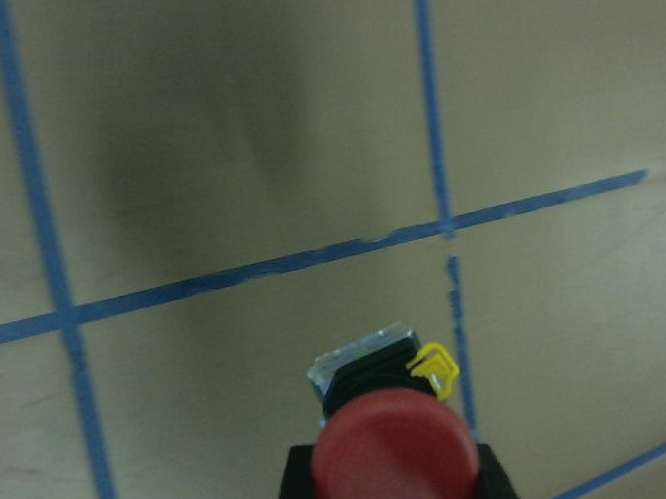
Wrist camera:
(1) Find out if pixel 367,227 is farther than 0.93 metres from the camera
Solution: no
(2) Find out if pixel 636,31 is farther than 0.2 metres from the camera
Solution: yes
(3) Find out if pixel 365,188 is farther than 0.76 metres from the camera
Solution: no
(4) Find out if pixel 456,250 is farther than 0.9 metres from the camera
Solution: no
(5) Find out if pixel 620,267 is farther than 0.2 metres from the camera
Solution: yes
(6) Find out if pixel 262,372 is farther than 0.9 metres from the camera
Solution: no
